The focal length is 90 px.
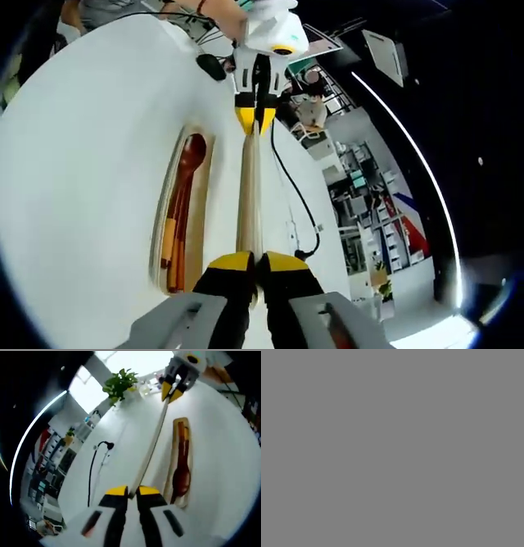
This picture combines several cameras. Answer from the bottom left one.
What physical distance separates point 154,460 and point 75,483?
0.466 m

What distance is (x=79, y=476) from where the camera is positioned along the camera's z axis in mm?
413

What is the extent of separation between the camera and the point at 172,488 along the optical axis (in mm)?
149

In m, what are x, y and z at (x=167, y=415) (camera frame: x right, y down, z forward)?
(0.138, -0.131, 0.308)

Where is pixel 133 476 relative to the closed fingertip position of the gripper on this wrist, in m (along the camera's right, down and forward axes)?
(0.004, 0.026, 0.101)

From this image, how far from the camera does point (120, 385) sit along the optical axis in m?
0.658

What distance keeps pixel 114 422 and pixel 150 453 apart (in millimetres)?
519

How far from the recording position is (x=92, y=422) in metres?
2.661

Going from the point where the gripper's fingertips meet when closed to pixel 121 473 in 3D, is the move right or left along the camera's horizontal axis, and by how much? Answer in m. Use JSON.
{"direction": "left", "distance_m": 0.035}

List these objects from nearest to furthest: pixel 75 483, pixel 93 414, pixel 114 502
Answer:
pixel 114 502, pixel 75 483, pixel 93 414

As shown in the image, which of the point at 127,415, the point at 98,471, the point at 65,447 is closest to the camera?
the point at 98,471

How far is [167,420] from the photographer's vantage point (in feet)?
0.938

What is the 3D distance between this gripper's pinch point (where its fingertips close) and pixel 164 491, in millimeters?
85

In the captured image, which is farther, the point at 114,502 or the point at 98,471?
the point at 98,471

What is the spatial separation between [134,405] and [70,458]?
3157mm

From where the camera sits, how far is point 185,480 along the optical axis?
0.420 ft

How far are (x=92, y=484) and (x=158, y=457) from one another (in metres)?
0.275

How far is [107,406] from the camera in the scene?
2.011m

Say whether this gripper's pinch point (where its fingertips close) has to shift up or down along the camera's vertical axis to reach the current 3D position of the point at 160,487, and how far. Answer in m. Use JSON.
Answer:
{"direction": "down", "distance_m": 0.036}

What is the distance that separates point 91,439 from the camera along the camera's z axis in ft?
2.258

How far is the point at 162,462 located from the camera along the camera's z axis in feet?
0.661

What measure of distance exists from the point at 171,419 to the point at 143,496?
0.285 m

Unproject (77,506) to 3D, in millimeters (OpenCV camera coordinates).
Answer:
(-254, 269, 258)

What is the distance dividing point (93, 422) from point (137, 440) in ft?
9.424

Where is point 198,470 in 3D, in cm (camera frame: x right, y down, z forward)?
(13.7, 4.7, 13.8)

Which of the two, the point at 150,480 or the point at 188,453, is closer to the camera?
the point at 188,453

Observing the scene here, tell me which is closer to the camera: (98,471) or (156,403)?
(98,471)
